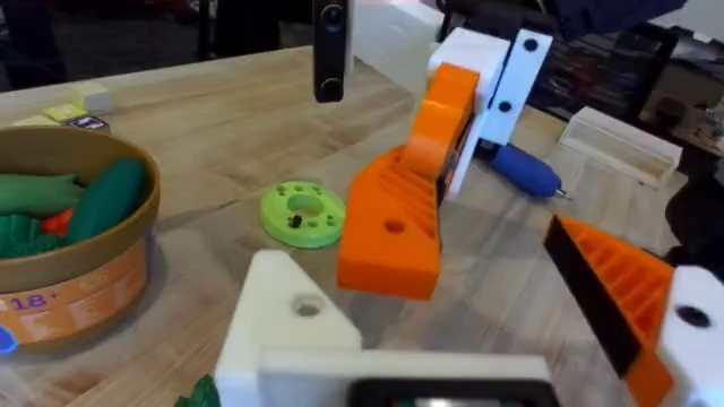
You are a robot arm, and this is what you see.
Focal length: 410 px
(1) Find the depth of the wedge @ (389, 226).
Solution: The wedge @ (389, 226) sits about 15 cm away.
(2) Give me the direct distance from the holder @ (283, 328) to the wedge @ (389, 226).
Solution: About 6 cm, straight-line.
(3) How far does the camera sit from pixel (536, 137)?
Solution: Looks like 78 cm.
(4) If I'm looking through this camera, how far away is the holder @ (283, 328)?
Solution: About 11 cm.
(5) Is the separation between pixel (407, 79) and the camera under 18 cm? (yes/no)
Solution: no
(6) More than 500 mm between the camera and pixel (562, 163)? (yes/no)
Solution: yes
